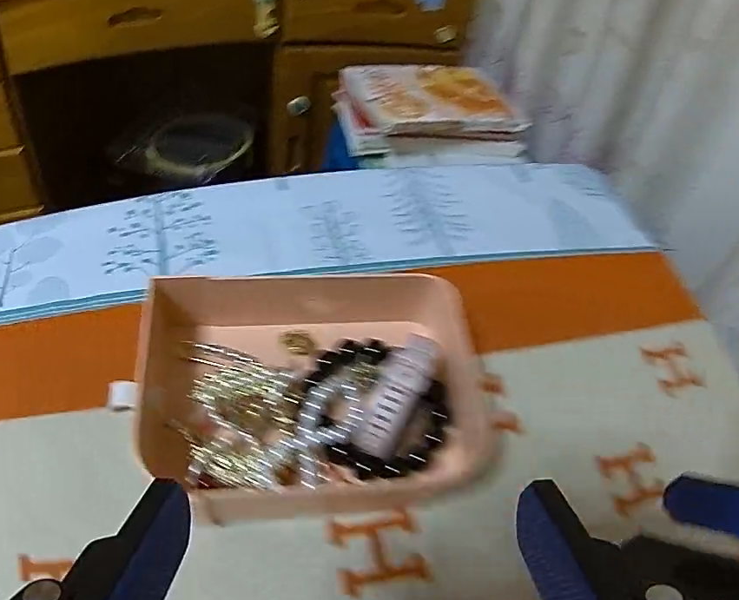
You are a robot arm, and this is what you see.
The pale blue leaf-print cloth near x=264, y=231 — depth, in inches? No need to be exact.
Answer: About 16 inches from the camera.
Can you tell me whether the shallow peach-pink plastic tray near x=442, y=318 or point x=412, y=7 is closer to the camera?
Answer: It's the shallow peach-pink plastic tray near x=442, y=318.
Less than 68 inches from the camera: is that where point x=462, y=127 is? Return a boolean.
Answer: true
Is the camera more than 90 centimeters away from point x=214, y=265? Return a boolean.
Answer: false
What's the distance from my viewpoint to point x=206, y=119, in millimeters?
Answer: About 1200 millimeters from the camera.
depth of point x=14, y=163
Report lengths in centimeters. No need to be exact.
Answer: Depth: 86 centimeters.
